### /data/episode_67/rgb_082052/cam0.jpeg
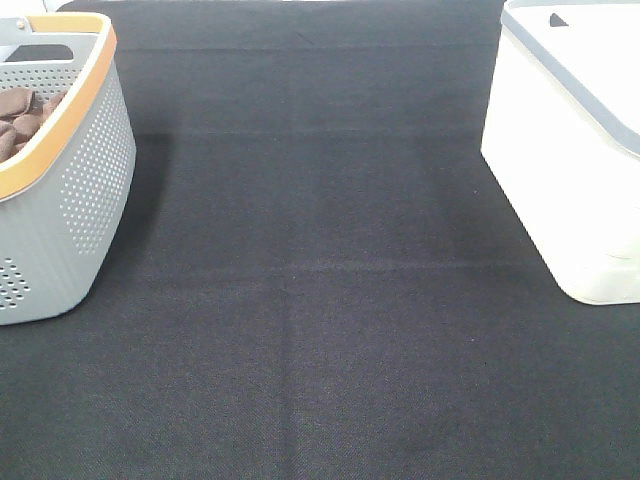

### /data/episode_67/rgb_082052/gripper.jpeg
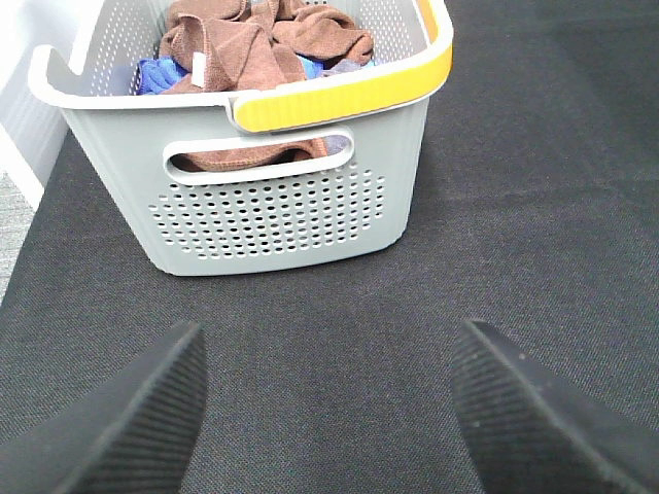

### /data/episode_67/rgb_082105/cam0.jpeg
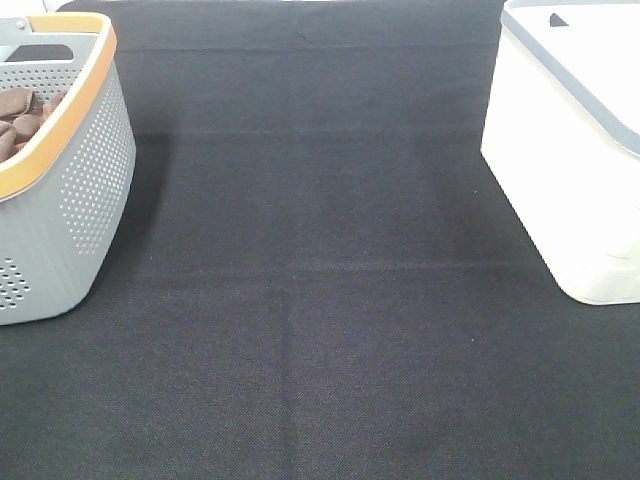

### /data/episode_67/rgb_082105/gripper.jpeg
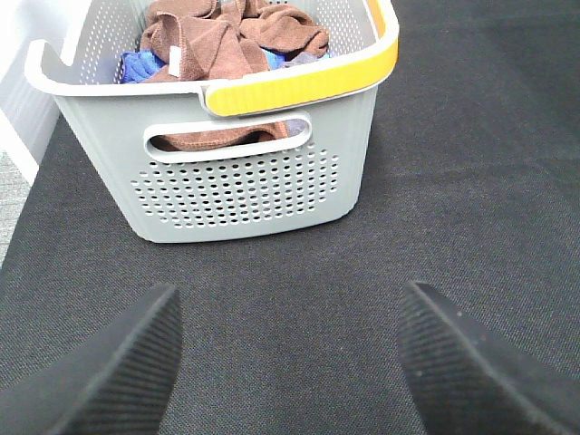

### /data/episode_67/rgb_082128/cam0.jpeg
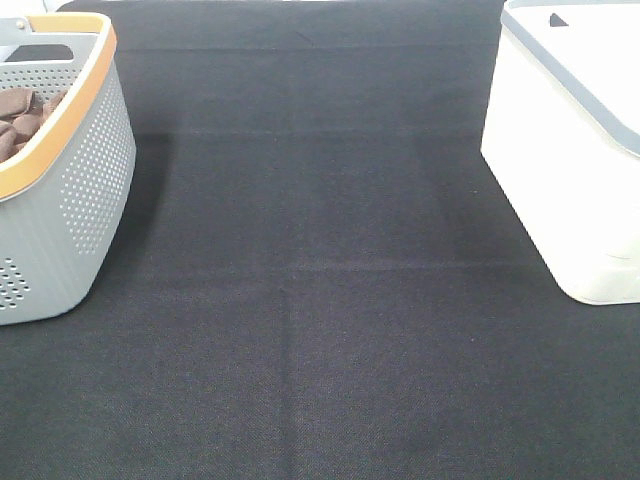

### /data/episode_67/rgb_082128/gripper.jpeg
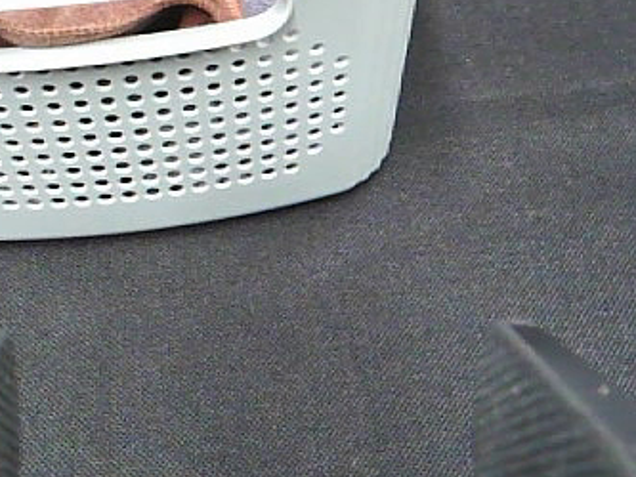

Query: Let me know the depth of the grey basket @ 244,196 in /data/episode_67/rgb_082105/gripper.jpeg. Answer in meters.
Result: Seen from the camera, the grey basket @ 244,196 in /data/episode_67/rgb_082105/gripper.jpeg lies at a depth of 0.381 m.
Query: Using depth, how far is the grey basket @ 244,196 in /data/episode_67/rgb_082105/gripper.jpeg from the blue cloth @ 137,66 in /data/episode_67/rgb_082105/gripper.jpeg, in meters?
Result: The 3D distance between the grey basket @ 244,196 in /data/episode_67/rgb_082105/gripper.jpeg and the blue cloth @ 137,66 in /data/episode_67/rgb_082105/gripper.jpeg comes to 0.222 m.
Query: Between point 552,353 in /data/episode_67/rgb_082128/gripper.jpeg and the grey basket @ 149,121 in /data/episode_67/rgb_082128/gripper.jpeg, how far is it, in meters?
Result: The distance separating the grey basket @ 149,121 in /data/episode_67/rgb_082128/gripper.jpeg and point 552,353 in /data/episode_67/rgb_082128/gripper.jpeg is roughly 0.277 m.
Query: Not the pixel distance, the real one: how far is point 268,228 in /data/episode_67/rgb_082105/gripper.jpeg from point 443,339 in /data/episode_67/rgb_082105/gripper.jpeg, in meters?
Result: Point 268,228 in /data/episode_67/rgb_082105/gripper.jpeg and point 443,339 in /data/episode_67/rgb_082105/gripper.jpeg sit about 0.334 m from each other.
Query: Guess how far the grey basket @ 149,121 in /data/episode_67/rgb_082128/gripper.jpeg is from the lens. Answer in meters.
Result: The range from the camera to the grey basket @ 149,121 in /data/episode_67/rgb_082128/gripper.jpeg is 0.365 m.
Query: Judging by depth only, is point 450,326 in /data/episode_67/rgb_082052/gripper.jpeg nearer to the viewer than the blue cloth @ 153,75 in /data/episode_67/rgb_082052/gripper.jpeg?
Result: Yes.
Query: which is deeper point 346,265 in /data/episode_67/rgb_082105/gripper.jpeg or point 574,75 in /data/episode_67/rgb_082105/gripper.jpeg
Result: Of point 346,265 in /data/episode_67/rgb_082105/gripper.jpeg and point 574,75 in /data/episode_67/rgb_082105/gripper.jpeg, the one farther from the camera is point 574,75 in /data/episode_67/rgb_082105/gripper.jpeg.
